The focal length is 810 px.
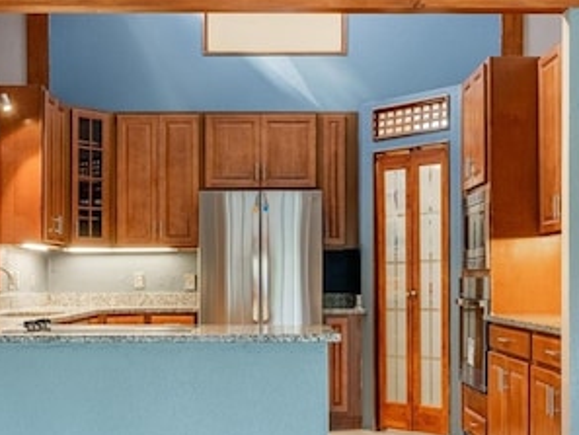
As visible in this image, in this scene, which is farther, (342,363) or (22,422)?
(342,363)

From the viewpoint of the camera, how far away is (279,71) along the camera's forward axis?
6.45 metres

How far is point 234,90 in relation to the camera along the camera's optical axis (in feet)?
21.1

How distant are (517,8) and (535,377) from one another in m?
1.77

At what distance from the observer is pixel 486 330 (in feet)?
15.8

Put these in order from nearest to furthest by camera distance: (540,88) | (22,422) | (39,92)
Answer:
(22,422) < (540,88) < (39,92)

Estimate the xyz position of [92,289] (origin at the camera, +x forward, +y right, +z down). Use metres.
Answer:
(6.39, -1.57, 0.58)

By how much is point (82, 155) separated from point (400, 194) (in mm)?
2370

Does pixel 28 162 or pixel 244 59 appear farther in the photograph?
pixel 244 59

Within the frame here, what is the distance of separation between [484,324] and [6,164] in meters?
3.31

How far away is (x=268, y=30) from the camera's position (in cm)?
647

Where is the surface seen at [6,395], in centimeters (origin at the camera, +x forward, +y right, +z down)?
(295, -106, 66)

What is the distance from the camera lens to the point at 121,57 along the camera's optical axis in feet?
21.2

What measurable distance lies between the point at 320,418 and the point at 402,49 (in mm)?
4102

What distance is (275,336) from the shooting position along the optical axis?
298cm

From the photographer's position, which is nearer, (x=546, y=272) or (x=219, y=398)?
(x=219, y=398)

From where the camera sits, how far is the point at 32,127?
550 cm

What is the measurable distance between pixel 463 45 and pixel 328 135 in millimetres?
1240

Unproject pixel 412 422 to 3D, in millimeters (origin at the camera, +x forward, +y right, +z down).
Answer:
(5736, 884, 1475)

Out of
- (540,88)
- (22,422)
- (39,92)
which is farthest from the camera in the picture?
(39,92)

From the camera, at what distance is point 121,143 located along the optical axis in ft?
20.2

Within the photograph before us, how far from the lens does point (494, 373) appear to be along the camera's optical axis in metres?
4.62

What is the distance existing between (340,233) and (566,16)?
3.16 m
